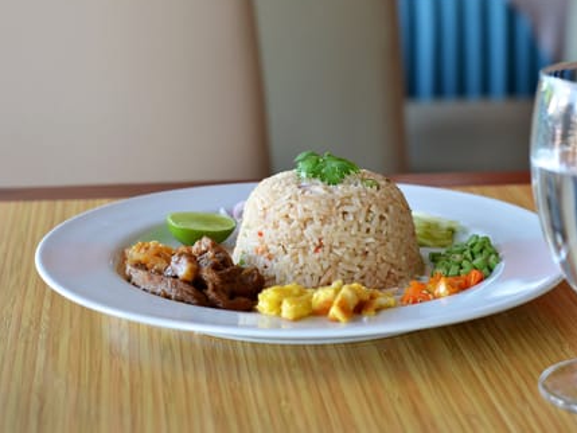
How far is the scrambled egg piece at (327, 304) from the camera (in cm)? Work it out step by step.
Edge pixels: (257, 299), (397, 304)
True size: about 10.5 cm
Size in the image = sqrt((397 - 257)^2 + (304 - 299)^2) = 140 px
Focal length: about 1070 px
Distance = focal length * true size / size in the image = 1070 * 10.5 / 140 = 80.2 cm
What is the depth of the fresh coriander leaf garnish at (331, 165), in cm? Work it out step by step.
Edge pixels: (298, 155), (356, 173)
True size: about 5.9 cm
Size in the image = sqrt((356 - 298)^2 + (173 - 155)^2) = 61 px
Distance = focal length * true size / size in the image = 1070 * 5.9 / 61 = 103.5 cm
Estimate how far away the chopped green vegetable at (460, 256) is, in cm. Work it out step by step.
Edge pixels: (428, 254), (500, 257)
True size: about 6.5 cm
Size in the image = sqrt((500 - 428)^2 + (257 - 254)^2) = 72 px
Distance = focal length * true size / size in the image = 1070 * 6.5 / 72 = 96.6 cm
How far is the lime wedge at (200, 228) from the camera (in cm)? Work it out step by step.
Edge pixels: (167, 228), (235, 228)
True size: about 7.0 cm
Size in the image = 235 - 167 = 68 px
Distance = focal length * true size / size in the image = 1070 * 7.0 / 68 = 110.1 cm
